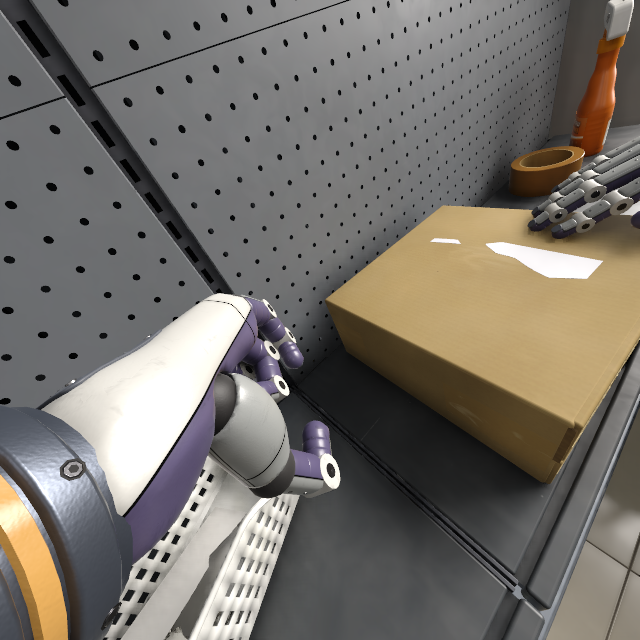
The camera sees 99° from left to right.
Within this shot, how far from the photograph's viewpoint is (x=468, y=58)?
402mm

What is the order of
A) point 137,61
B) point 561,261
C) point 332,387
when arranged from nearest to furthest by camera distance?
point 137,61
point 561,261
point 332,387

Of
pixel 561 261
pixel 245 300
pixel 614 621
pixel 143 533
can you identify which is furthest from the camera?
pixel 614 621

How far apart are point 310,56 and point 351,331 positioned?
279 mm

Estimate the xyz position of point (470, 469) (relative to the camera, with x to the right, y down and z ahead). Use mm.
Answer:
(135, 134, 242)

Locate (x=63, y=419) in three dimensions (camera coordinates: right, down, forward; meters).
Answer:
(-0.059, 0.023, 0.062)

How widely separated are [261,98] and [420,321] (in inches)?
9.83

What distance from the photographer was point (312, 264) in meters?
0.341

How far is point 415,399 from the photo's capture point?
0.306m

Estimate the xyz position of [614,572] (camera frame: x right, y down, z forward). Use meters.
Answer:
(0.853, 0.731, 0.782)

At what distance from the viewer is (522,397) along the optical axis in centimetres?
17.6

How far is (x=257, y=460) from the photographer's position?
0.324ft

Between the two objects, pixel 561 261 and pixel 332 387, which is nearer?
pixel 561 261

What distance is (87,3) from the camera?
16.6 centimetres

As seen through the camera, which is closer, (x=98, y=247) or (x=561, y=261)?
(x=98, y=247)

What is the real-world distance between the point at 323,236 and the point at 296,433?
24.4cm

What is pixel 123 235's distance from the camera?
0.699ft

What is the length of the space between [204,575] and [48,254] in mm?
303

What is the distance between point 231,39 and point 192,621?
0.485 metres

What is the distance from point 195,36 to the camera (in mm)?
202

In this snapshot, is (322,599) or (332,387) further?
(332,387)

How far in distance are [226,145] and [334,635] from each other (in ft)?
1.307

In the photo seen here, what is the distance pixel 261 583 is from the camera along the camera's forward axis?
21.9cm
